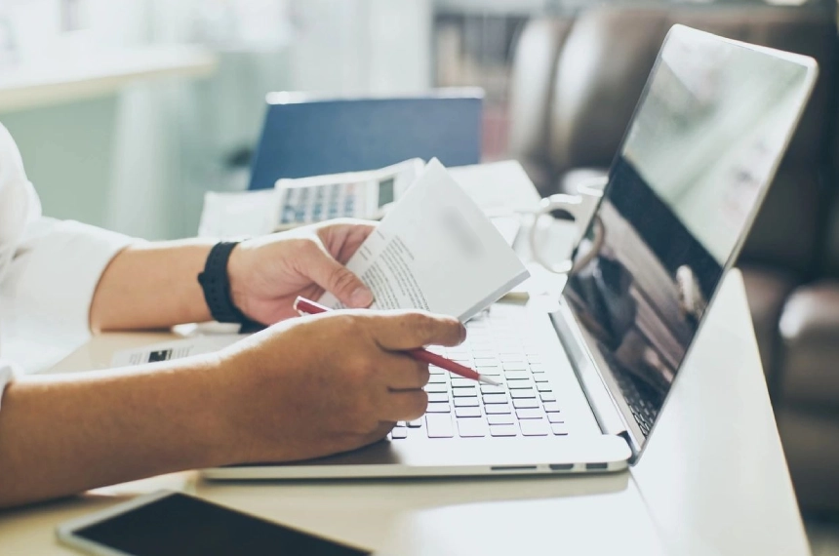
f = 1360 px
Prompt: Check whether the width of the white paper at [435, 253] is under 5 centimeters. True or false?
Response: false

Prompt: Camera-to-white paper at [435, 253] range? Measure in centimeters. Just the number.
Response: 101.2

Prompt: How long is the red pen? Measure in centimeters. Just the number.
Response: 14.7

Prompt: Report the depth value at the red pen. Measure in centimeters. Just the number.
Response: 90.0

